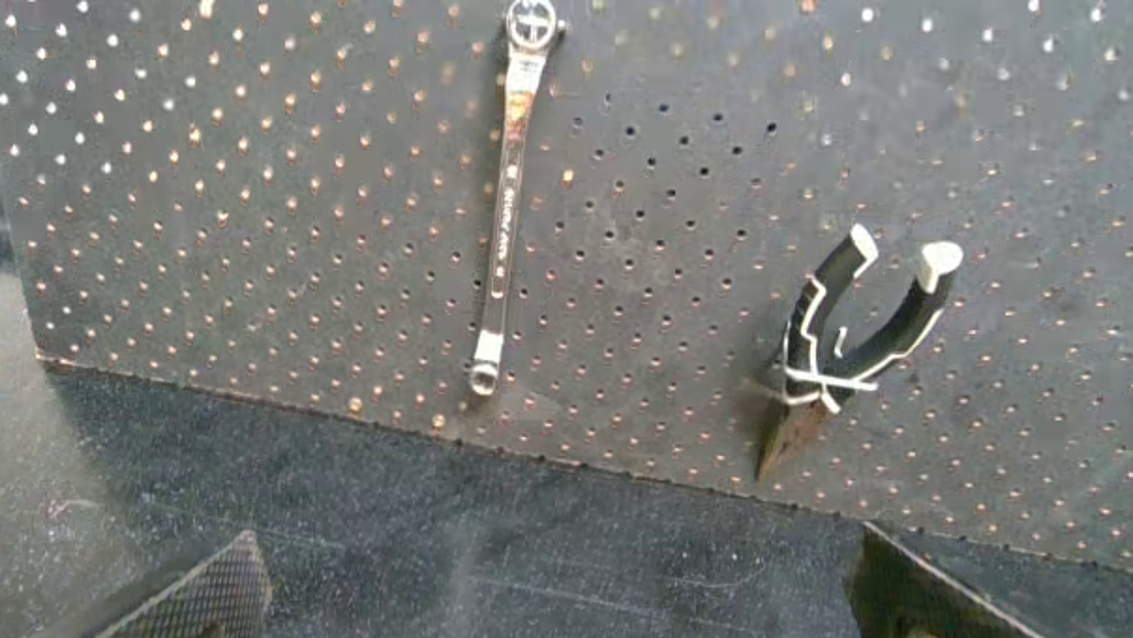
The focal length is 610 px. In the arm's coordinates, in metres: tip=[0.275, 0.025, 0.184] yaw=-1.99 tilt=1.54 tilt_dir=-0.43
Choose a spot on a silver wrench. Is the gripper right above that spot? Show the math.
Silver wrench: at (505, 207)
Spot straight below the gripper: below the picture
Offset right in the picture ~ -0.030 m
Offset up in the picture ~ 0.219 m
Picture right, in the arm's axes = (cos(yaw), sin(yaw)) = (cos(-1.99), sin(-1.99)) = (-0.407, -0.913)
Picture up, in the arm's axes = (-sin(yaw), cos(yaw)) = (0.913, -0.407)
Move = offset right * picture right + offset up * picture up = -0.030 * (-0.407, -0.913) + 0.219 * (0.913, -0.407) = (0.212, -0.062) m
New position = tip + move = (0.275, 0.025) + (0.212, -0.062) = (0.487, -0.037) m
Distance to move = sqrt(0.212**2 + (-0.062)**2) = 0.221 m
Lined up (within 0.02 m)? 0.221 >= 0.02, so no
